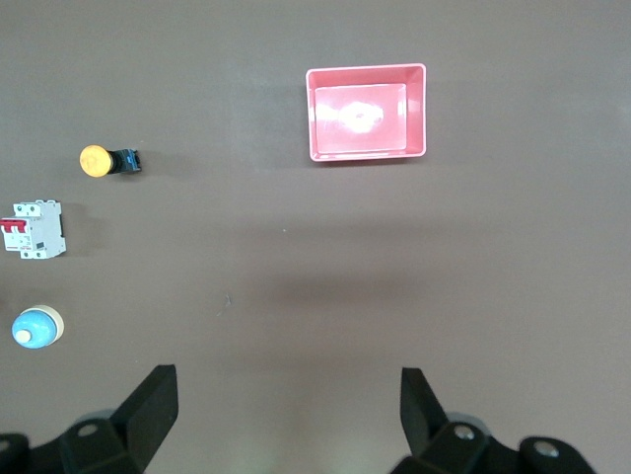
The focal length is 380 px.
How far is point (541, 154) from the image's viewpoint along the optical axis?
0.543 metres

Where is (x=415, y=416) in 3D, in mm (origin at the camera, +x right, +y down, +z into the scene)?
(32, 59, 126)

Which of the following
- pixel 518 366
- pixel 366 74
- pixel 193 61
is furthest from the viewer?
pixel 518 366

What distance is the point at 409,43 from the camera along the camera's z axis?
51.5 centimetres

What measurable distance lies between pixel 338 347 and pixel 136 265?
334 mm

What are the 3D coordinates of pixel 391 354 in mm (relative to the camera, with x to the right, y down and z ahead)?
(116, 182, 600)

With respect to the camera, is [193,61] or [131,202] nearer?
[193,61]

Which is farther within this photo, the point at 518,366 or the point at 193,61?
the point at 518,366

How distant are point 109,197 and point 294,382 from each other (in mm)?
399

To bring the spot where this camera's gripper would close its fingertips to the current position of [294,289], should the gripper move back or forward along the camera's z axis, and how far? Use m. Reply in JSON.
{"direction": "forward", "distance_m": 0.418}

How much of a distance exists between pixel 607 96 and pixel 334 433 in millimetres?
649

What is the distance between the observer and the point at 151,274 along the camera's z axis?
1.896 feet

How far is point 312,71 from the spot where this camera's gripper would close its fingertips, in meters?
0.393

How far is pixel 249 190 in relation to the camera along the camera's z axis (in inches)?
21.79

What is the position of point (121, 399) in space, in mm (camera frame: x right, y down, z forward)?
(-321, 263, 618)

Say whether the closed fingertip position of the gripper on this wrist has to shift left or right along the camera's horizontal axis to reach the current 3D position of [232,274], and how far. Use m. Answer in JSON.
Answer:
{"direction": "left", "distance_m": 0.119}

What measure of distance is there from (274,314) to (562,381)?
475mm

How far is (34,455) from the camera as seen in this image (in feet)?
0.339

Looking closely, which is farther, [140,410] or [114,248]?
[114,248]

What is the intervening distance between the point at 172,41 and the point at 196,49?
0.035m

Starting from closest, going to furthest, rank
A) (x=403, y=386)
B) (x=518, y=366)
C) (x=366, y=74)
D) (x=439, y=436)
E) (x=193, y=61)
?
(x=439, y=436) < (x=403, y=386) < (x=366, y=74) < (x=193, y=61) < (x=518, y=366)

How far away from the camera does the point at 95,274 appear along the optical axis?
57.8cm

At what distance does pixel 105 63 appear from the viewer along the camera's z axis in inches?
20.45

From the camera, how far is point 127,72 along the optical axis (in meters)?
0.522

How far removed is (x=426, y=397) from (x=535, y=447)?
0.110 feet

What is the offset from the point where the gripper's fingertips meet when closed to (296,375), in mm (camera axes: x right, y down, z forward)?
(-24, 159, 444)

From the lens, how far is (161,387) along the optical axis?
0.135m
